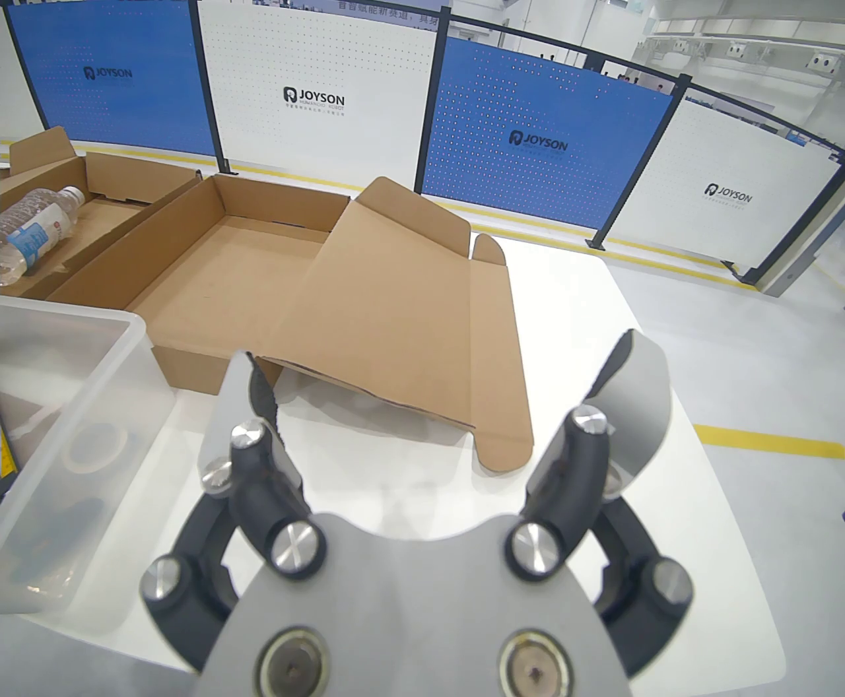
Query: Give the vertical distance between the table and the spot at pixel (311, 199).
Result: Approximately 0.050 meters
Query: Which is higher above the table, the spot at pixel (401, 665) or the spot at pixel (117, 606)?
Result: The spot at pixel (401, 665)
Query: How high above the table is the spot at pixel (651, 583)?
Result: Approximately 0.217 meters
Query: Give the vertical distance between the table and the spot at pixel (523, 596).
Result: Approximately 0.220 meters
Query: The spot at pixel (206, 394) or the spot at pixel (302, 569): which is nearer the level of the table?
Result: The spot at pixel (206, 394)
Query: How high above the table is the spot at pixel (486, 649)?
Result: Approximately 0.220 meters
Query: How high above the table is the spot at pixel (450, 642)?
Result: Approximately 0.219 meters
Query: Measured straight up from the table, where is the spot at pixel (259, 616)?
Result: Approximately 0.214 meters
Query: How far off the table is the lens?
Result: Approximately 0.286 meters
